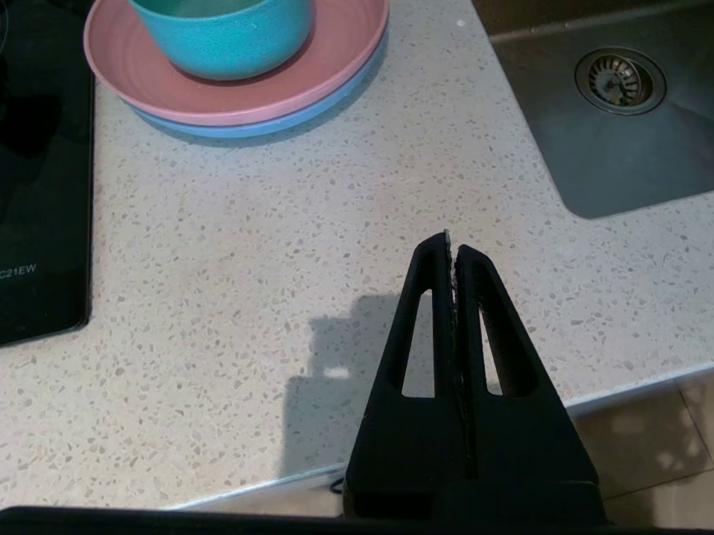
pixel <555, 70> depth:
624 millimeters
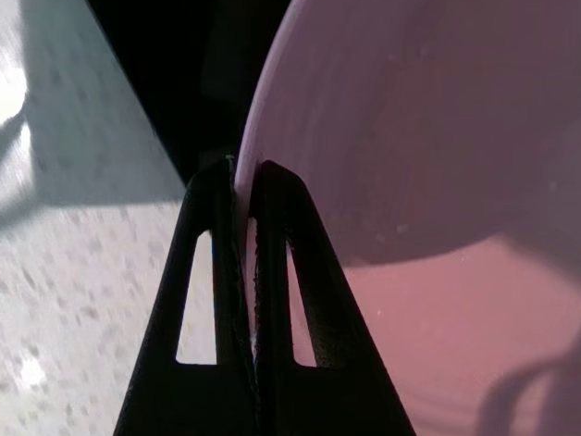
pixel <171, 140> depth:
139 millimeters
